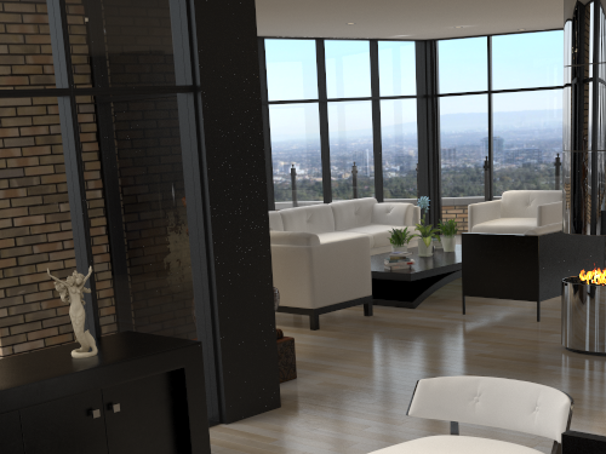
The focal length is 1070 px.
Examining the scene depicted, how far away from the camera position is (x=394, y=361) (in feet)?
26.6

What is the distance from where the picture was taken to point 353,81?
1358 cm

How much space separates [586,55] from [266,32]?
4758 millimetres

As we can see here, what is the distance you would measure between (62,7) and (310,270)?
165 inches

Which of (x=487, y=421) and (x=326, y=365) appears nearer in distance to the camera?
(x=487, y=421)

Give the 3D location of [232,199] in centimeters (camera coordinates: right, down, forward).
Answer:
(-43, -16, 660)

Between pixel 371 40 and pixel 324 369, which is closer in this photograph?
pixel 324 369

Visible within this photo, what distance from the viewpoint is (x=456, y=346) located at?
8.51m

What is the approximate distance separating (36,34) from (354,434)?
2.80 metres

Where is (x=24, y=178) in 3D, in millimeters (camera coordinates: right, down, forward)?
(-1443, -243, 5669)

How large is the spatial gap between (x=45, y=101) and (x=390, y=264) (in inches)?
212

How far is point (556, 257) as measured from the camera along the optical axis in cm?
950

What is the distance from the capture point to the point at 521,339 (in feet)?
28.3

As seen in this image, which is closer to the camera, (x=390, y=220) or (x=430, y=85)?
(x=390, y=220)

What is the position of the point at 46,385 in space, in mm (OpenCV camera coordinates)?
(-1173, 720, 4839)

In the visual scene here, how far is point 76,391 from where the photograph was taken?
4959 mm

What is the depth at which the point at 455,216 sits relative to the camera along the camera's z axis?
14715 millimetres

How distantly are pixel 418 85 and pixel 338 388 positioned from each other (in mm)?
7830

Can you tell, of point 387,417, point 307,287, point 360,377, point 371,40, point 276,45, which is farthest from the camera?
point 371,40

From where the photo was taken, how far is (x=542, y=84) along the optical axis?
1412cm

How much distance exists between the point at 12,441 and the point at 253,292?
2264mm

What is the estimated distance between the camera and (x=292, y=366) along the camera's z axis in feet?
25.2

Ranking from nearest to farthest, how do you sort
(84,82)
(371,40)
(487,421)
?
(487,421)
(84,82)
(371,40)
